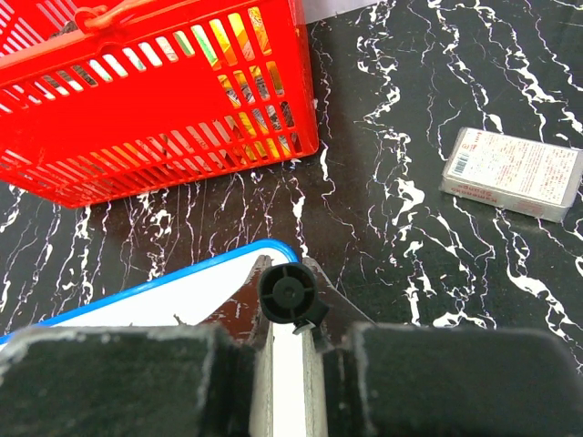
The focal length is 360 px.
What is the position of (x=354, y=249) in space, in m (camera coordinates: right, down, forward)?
(0.062, 0.029, 0.375)

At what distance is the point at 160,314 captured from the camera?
252 millimetres

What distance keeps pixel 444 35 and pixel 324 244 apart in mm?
338

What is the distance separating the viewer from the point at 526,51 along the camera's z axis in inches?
16.92

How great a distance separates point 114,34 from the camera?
259 mm

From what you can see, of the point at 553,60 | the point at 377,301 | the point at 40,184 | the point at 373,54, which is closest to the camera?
the point at 377,301

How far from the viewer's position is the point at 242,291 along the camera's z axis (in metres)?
0.105

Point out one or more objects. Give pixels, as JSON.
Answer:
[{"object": "white marker pen", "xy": [290, 293]}]

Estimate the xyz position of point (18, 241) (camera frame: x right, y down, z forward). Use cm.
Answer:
(-41.5, 2.9, 53.0)

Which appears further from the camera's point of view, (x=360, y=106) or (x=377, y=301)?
(x=360, y=106)

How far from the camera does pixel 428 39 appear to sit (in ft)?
1.593

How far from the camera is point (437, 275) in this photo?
33.9cm

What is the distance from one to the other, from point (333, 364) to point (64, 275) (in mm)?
534

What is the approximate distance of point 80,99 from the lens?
1.060ft

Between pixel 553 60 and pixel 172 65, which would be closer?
pixel 172 65

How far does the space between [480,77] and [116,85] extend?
406mm

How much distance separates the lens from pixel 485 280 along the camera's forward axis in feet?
1.065

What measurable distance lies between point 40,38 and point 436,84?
0.578 meters
